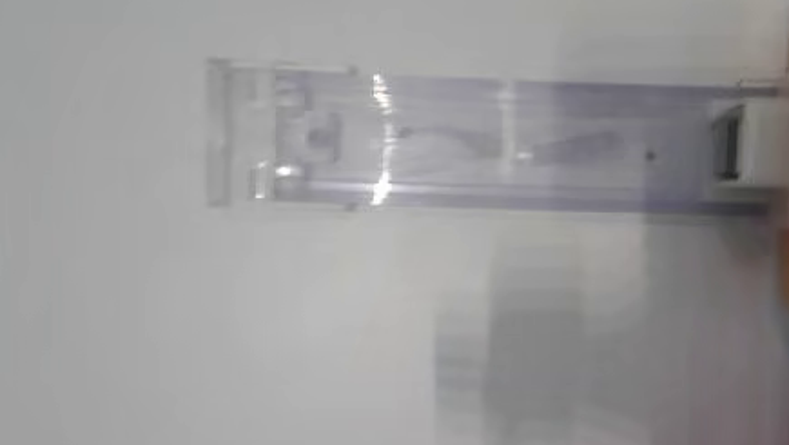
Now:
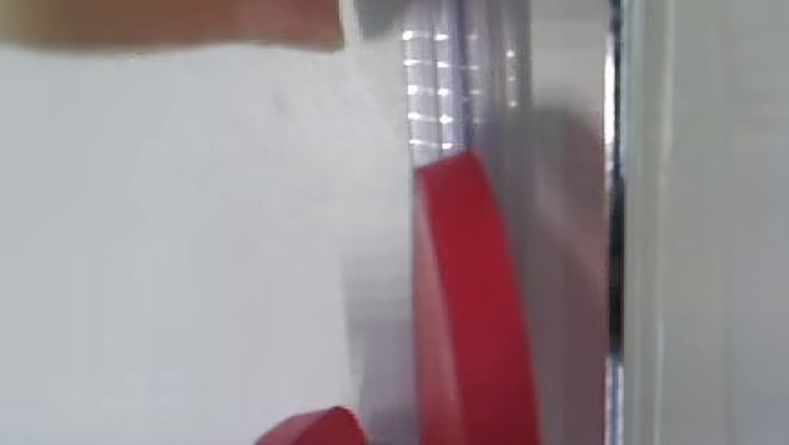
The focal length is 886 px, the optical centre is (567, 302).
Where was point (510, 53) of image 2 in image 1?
out of view
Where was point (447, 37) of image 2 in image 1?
out of view
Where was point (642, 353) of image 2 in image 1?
out of view
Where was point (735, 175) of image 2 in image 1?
out of view
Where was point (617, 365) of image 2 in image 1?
out of view
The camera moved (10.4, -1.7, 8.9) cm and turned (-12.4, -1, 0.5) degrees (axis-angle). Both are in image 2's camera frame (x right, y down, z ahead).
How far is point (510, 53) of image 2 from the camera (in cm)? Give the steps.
Same point in image 1: out of view, so can't triangulate
Estimated depth ≈ 16.5 cm
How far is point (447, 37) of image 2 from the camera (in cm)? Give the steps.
Same point in image 1: out of view, so can't triangulate
Estimated depth ≈ 16.4 cm
